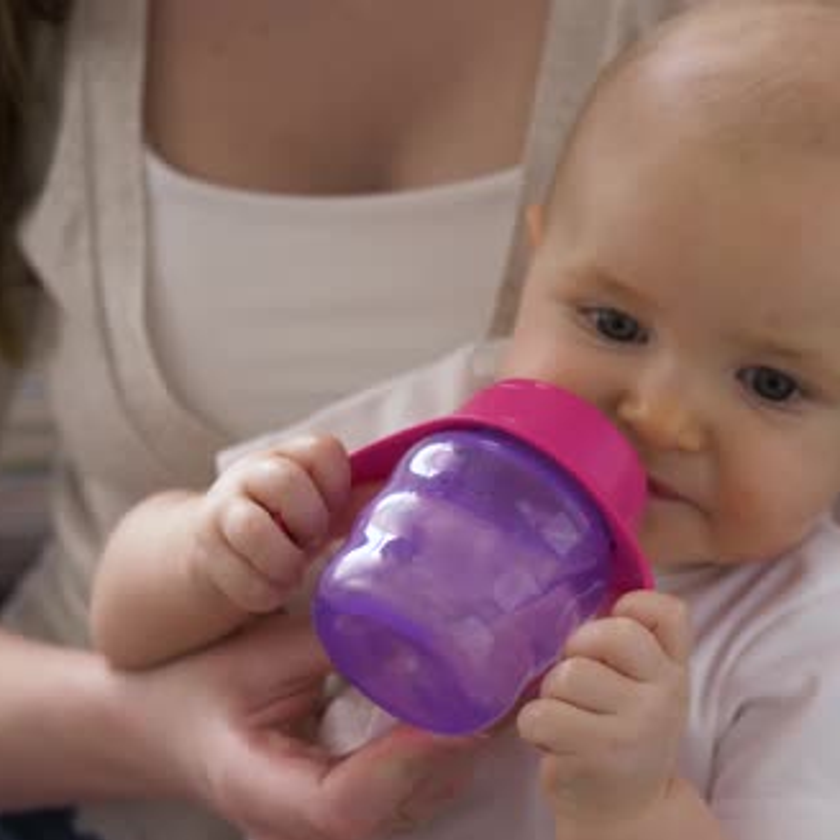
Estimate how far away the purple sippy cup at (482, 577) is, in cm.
76.1
